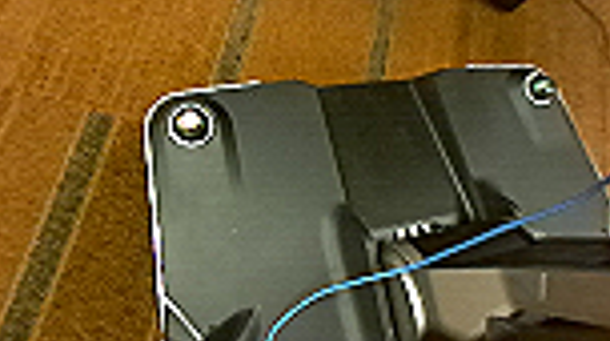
the brown wood floor at (58, 130) distance from viewpoint (inches): 26.8
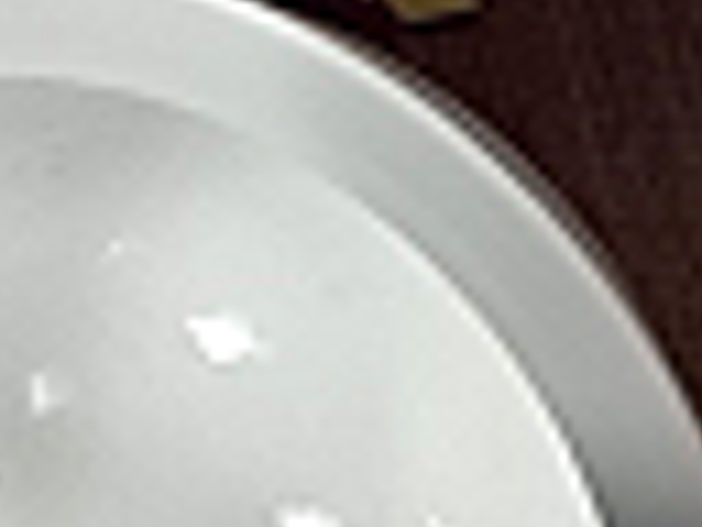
the surface at (542, 444) distance from viewpoint (inches): 6.3
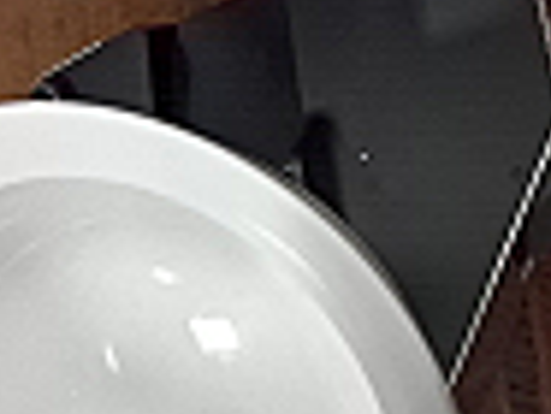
the white bowl at (109, 340) distance from viewpoint (inches): 6.7
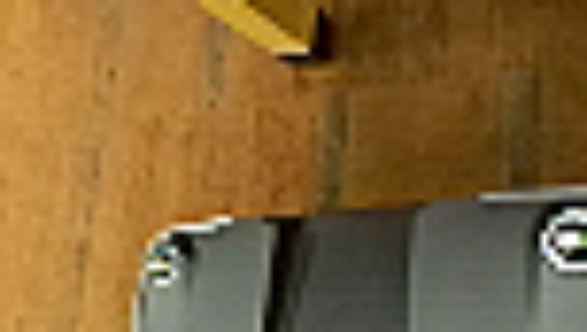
the surface at (34, 320) distance from viewpoint (inches): 61.7
